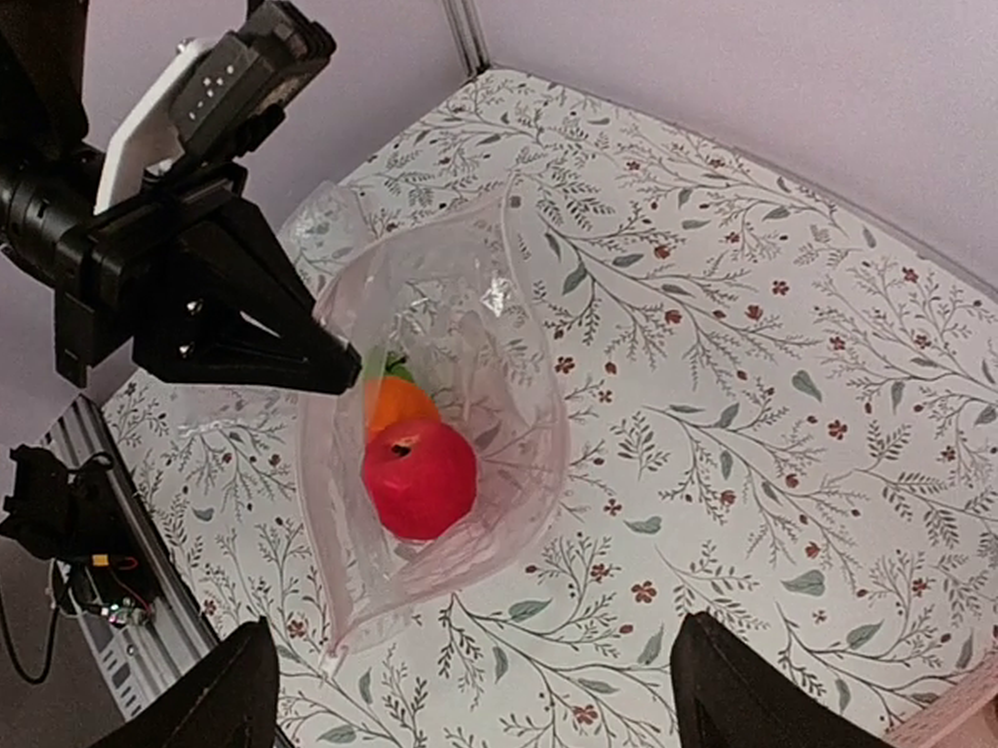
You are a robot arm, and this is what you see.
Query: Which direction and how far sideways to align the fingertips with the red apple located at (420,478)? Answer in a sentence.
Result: I need to move sideways to line up with the red apple located at (420,478), and the move is 0.028 metres to the left.
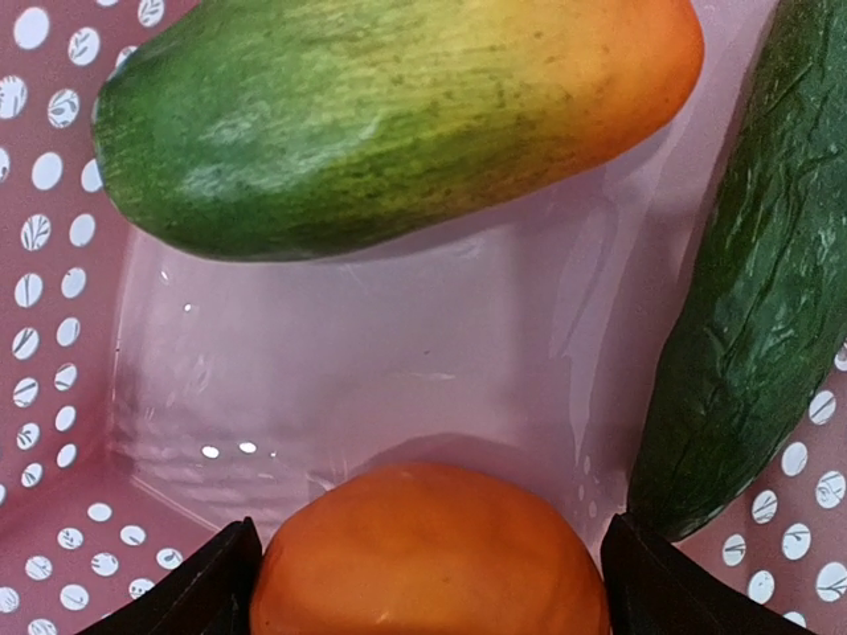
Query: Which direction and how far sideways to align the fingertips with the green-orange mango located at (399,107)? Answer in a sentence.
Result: I need to move sideways to line up with the green-orange mango located at (399,107), and the move is 0.005 metres to the left.
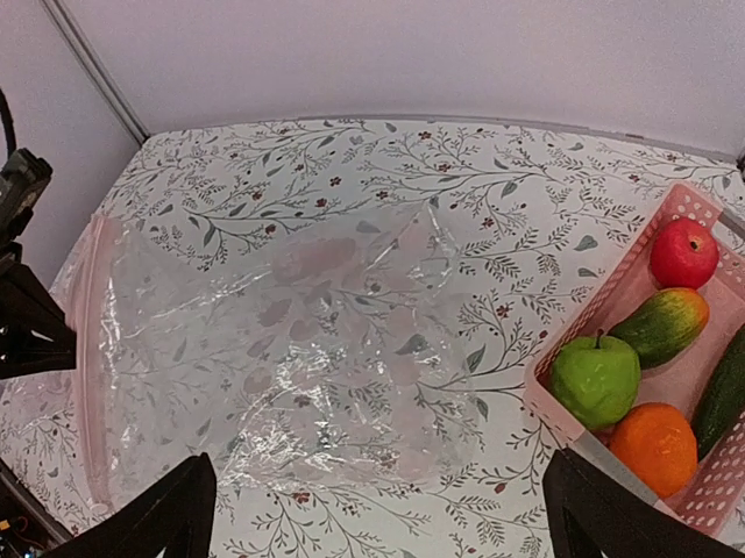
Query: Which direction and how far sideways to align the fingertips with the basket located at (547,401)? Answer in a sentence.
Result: I need to move sideways to line up with the basket located at (547,401), and the move is 0.121 metres to the right.
